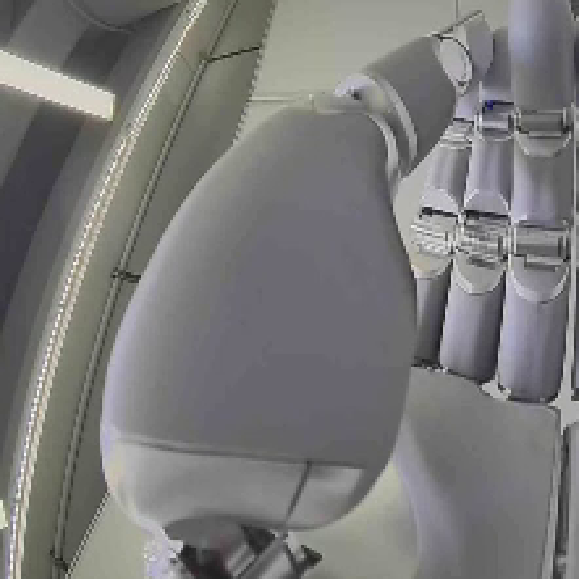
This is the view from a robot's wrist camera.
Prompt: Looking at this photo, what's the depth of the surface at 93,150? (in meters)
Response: Around 1.499 m

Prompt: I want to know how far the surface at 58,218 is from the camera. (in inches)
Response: Around 60.6 in

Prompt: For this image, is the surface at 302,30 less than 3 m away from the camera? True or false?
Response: True

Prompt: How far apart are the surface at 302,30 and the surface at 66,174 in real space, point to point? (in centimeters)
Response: Around 126.8 cm

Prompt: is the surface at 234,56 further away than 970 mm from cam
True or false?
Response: True

